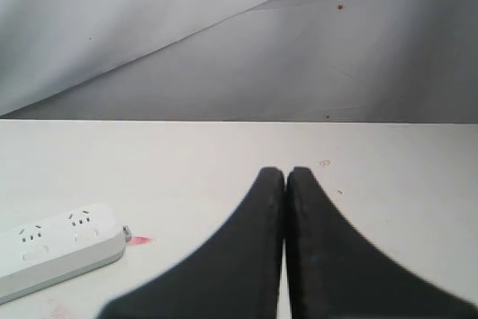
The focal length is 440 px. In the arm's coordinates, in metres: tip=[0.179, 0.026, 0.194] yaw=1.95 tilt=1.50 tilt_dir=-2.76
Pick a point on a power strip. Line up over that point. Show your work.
Power strip: at (47, 251)
Where the gripper would land: below the image
Offset right in the image ~ -0.202 m
Offset up in the image ~ 0.209 m
Image right, in the arm's axes = (cos(yaw), sin(yaw)) = (cos(1.95), sin(1.95)) = (-0.370, 0.929)
Image up, in the arm's axes = (-sin(yaw), cos(yaw)) = (-0.929, -0.370)
Move = offset right * image right + offset up * image up = -0.202 * (-0.370, 0.929) + 0.209 * (-0.929, -0.370) = (-0.119, -0.265) m
Goal = tip + move = (0.179, 0.026) + (-0.119, -0.265) = (0.060, -0.239) m
Length of the move = sqrt((-0.119)**2 + (-0.265)**2) = 0.290 m
Lined up to begin with (within 0.02 m)? 0.290 >= 0.02, so no
